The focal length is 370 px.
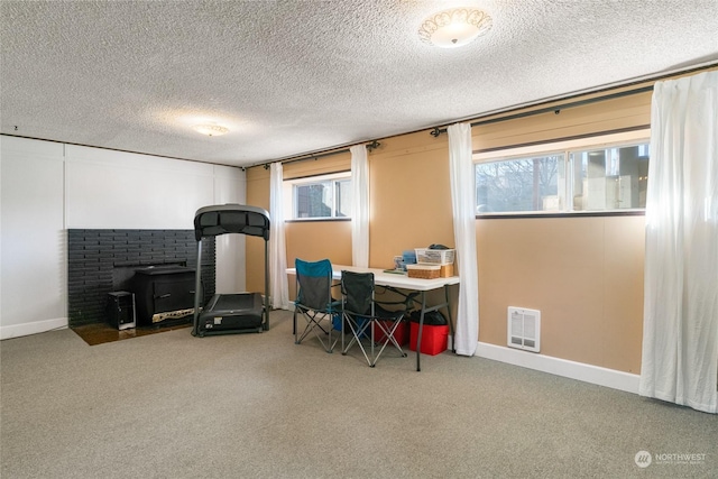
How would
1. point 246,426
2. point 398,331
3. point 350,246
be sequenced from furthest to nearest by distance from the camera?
point 350,246
point 398,331
point 246,426

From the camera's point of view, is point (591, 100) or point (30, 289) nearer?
point (591, 100)

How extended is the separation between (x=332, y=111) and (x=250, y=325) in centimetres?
278

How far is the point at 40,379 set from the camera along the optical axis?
3.16 meters

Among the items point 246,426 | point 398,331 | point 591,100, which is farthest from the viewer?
point 398,331

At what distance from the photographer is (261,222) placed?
4.80m

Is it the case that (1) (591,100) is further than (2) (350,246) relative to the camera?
No

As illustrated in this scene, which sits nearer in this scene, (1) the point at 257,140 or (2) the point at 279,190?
(1) the point at 257,140

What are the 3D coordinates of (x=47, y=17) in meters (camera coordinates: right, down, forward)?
(-1.71, -1.22, 2.01)

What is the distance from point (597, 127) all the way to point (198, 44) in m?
3.15

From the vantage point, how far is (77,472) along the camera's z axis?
6.44 ft

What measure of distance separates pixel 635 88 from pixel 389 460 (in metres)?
3.29

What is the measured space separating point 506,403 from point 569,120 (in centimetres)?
246

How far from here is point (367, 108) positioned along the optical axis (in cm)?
355

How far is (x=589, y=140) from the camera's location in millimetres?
3230

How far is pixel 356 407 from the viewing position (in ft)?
8.77

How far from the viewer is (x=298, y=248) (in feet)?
19.3

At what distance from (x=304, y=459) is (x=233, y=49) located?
2560 mm

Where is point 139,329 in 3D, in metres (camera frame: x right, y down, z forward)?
(-2.88, 1.18, 4.80)

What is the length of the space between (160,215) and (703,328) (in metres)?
6.44

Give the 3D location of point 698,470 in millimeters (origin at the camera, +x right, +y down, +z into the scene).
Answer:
(1834, 1249, 1977)

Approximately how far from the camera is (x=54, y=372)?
331 cm

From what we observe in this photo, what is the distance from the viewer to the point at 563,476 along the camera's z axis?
193 cm
